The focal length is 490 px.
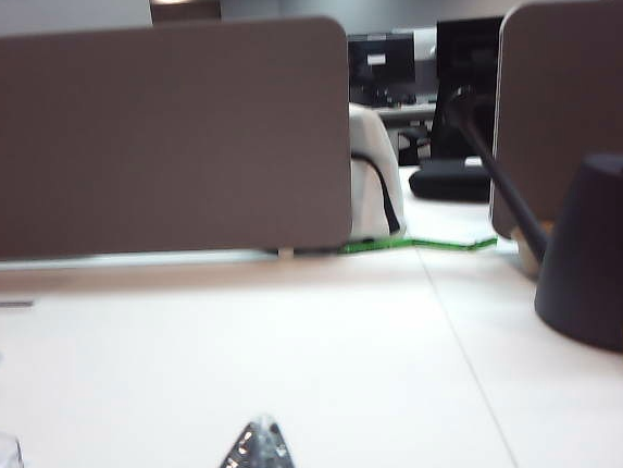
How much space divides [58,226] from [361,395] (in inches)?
21.54

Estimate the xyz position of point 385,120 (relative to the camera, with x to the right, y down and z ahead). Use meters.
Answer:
(0.533, -0.820, 3.565)

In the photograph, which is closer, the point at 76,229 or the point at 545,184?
the point at 545,184

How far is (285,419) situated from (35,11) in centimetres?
203.1

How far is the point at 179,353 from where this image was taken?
0.507m

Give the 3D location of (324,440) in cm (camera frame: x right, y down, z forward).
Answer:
(1.0, 15.5, 37.5)

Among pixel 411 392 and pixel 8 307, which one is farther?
pixel 8 307

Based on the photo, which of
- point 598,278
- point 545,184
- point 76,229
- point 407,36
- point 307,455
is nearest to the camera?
point 307,455

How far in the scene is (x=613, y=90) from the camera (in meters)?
0.636

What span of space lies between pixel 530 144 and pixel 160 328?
534mm

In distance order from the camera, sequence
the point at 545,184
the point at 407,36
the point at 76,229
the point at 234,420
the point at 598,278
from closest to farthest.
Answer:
the point at 234,420 < the point at 598,278 < the point at 545,184 < the point at 76,229 < the point at 407,36

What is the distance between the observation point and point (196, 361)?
1.604 feet

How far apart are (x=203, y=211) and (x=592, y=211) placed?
1.621 ft

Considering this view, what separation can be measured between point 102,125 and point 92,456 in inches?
18.31

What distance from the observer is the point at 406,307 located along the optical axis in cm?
57.8

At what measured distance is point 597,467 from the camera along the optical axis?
13.24 inches

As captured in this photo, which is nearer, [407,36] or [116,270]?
[116,270]

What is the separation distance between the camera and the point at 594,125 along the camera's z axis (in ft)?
2.142

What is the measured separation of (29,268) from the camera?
77.1cm

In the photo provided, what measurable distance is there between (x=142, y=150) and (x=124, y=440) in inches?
16.81

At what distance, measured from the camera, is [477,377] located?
0.442 metres

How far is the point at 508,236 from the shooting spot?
2.330 feet

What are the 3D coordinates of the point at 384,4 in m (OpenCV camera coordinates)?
(0.664, -2.089, 4.525)
